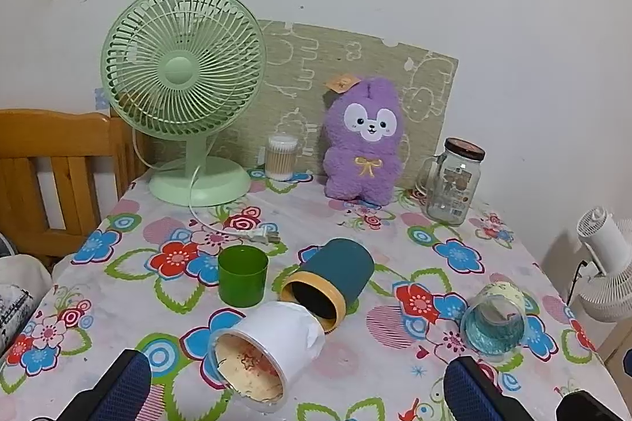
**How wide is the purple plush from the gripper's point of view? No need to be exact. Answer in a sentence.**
Side to side, the width of the purple plush is about 120 millimeters.

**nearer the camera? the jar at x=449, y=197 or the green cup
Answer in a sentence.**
Weighing the jar at x=449, y=197 against the green cup for camera distance, the nearer is the green cup.

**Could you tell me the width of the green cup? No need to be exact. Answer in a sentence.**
From the image, the width of the green cup is estimated at 47 millimeters.

